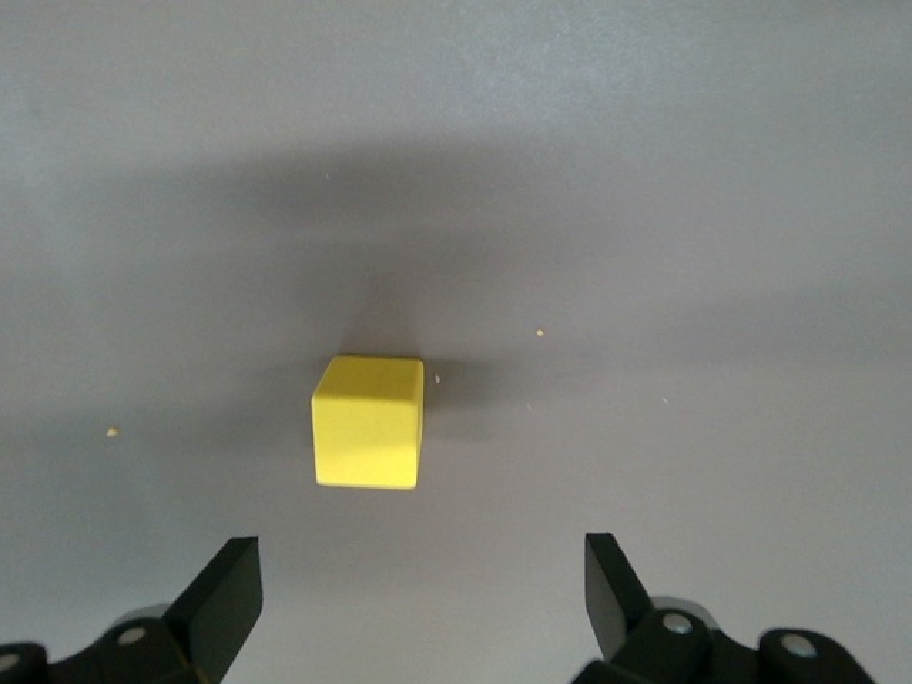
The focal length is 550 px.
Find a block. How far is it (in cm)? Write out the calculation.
Location: (368, 398)
Opposite edges: (364, 486), (369, 356)
Size in pixels = √((369 − 364)² + (486 − 356)²) = 130 px
Real size ≈ 6.6 cm
Depth = focal length × real size ÷ size in pixels = 550 × 6.6 ÷ 130 = 27.9 cm
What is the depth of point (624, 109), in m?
0.248
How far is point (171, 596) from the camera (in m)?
0.361
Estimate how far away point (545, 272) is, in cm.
27.7
